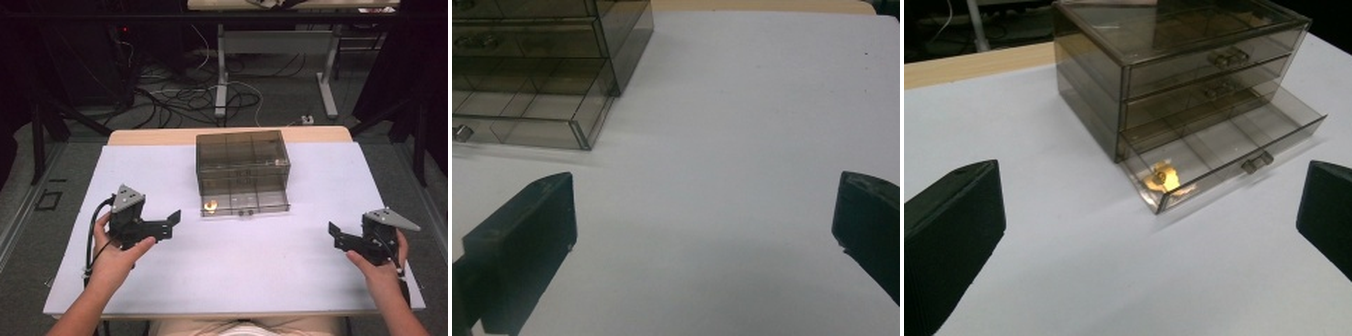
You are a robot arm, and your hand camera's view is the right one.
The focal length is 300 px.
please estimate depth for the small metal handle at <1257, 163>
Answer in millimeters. roughly 285 millimeters
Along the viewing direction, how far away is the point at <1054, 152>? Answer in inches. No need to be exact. roughly 12 inches
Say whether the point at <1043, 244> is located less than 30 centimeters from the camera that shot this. yes
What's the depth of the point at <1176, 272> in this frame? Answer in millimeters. roughly 226 millimeters
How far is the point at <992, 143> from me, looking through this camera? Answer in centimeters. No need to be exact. roughly 30 centimeters
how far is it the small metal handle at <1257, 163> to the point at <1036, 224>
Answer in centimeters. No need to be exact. roughly 21 centimeters
